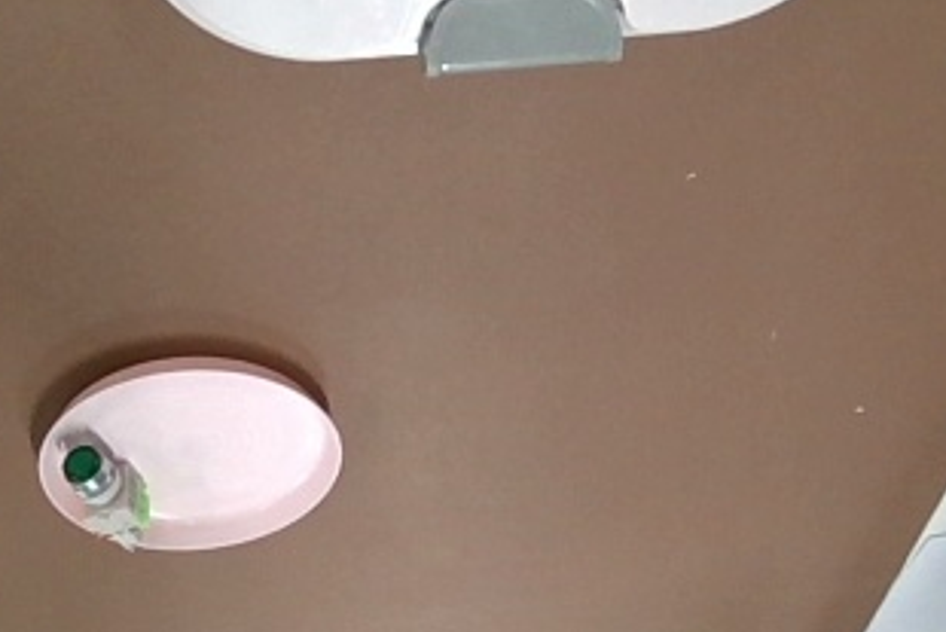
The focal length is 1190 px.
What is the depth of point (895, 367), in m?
0.81
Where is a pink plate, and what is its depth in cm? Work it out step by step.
Position in the image: (236, 450)
Edges: (38, 453), (340, 453)
Apparent size = 340 - 38 = 302 px
Real size: about 18.3 cm
Distance = focal length * real size / apparent size = 1190 * 18.3 / 302 = 72.1 cm
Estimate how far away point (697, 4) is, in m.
0.38
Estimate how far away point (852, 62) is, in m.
0.60
